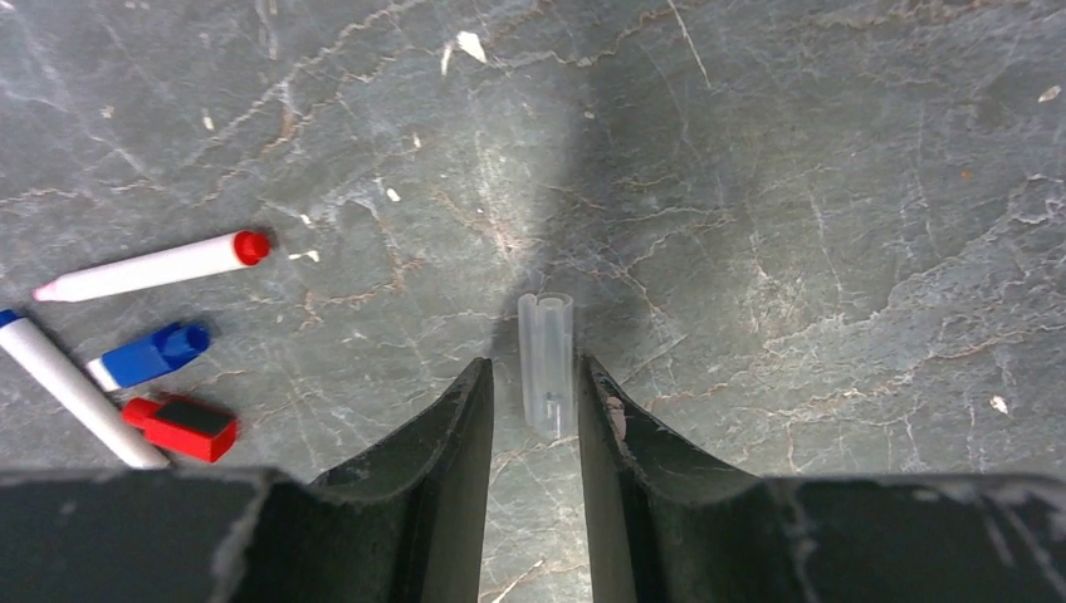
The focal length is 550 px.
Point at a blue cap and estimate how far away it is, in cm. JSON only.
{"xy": [161, 352], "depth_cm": 16.3}
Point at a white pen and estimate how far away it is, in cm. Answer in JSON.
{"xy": [231, 251], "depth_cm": 14.6}
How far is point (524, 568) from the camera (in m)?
0.187
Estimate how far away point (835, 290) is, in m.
0.133
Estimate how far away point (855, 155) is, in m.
0.121
